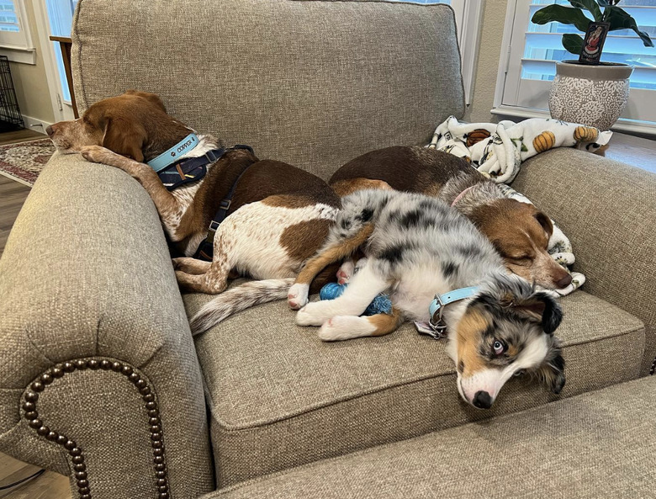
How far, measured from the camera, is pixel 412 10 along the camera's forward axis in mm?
2535

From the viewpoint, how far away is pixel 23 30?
5738mm

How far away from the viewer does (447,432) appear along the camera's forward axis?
4.45 feet

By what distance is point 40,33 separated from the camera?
5.47 meters

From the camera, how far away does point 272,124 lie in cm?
219

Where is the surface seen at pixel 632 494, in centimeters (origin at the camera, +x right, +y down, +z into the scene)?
(69, 56, 114)

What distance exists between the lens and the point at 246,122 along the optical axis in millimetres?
2146

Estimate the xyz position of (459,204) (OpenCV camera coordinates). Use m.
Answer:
(0.57, -0.19, 2.18)

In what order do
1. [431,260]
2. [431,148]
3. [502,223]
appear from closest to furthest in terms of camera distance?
[431,260] → [502,223] → [431,148]

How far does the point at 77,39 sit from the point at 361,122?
4.01 ft

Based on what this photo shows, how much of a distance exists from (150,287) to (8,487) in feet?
3.84

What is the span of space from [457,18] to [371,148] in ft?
5.53

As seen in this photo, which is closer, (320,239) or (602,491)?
(602,491)

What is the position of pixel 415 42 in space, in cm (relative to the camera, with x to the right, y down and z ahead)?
(43, -103, 249)

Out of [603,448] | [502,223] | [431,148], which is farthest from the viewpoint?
[431,148]

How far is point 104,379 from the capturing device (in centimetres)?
103

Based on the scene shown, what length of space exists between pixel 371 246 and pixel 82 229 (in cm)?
94

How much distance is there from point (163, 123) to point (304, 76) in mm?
675

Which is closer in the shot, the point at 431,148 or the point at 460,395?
the point at 460,395

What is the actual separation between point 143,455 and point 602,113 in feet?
8.53

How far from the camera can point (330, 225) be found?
1.84m

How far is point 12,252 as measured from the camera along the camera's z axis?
3.94 ft

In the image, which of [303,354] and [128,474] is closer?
[128,474]
